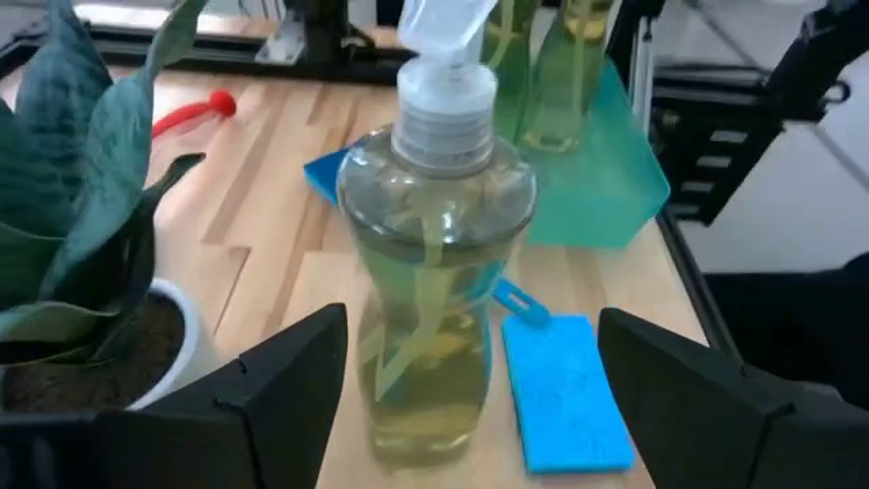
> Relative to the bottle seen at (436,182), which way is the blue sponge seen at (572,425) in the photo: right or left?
right
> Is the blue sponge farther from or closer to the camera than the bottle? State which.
farther
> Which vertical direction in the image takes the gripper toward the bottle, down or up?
up
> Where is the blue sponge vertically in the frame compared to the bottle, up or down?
down
